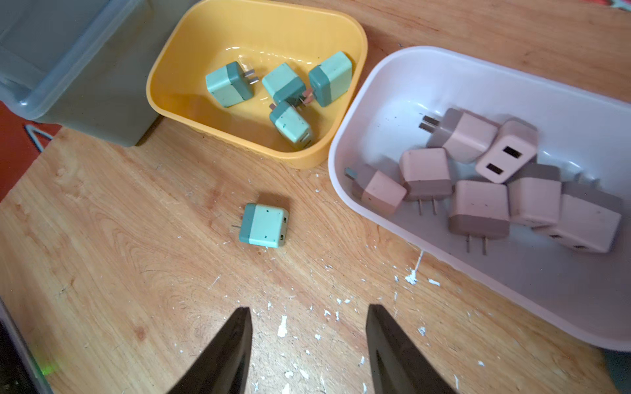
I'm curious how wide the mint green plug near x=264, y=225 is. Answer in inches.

~1.9 inches.

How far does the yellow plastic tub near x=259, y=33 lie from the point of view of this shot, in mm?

~303 millimetres.

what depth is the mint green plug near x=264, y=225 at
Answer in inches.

~9.3 inches.

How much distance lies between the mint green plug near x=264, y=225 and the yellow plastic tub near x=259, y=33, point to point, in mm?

~245 millimetres.

